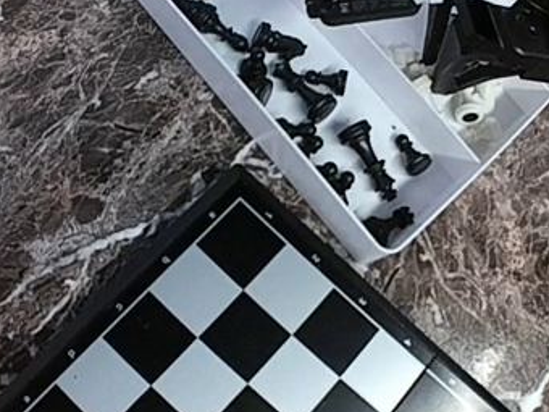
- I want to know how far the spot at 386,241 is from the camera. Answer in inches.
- 11.2 in from the camera.
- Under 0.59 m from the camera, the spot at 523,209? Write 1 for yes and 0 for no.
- 1
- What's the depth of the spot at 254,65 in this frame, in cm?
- About 30.3 cm.
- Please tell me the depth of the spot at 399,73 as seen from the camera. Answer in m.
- About 0.294 m.
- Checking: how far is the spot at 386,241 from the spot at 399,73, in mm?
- Close to 92 mm.
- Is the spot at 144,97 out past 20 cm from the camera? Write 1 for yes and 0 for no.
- 1
